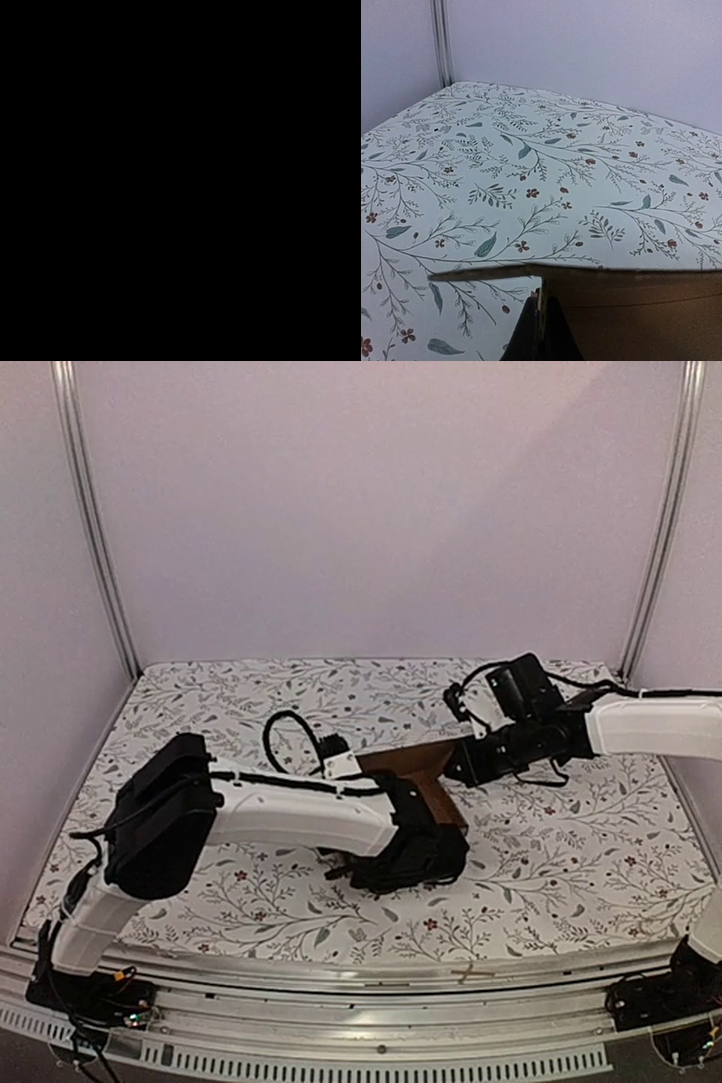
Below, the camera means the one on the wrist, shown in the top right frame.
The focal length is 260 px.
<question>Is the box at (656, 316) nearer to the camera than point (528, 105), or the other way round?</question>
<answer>the box at (656, 316)</answer>
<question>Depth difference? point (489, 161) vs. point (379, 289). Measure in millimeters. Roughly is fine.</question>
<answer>160 mm</answer>
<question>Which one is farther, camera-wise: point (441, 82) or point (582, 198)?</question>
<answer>point (441, 82)</answer>
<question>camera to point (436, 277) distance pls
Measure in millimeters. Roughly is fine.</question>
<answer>218 mm</answer>
